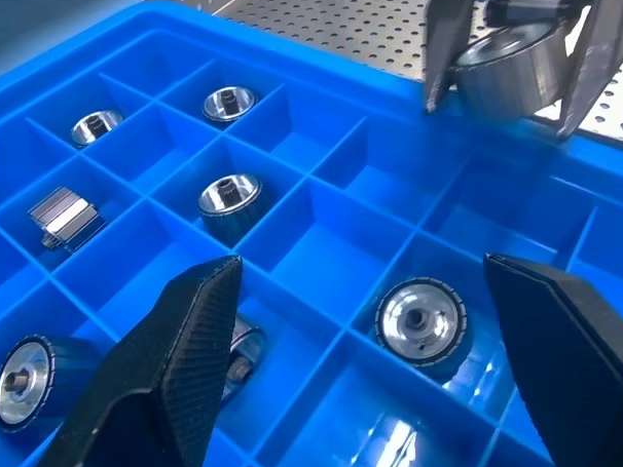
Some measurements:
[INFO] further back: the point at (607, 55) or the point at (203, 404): The point at (607, 55).
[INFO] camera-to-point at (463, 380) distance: 15.7 centimeters.
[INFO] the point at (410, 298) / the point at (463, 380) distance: 3.8 centimeters.
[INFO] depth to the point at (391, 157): 21.3 centimeters.
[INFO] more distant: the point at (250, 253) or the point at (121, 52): The point at (121, 52).
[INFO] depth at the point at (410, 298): 16.1 centimeters.
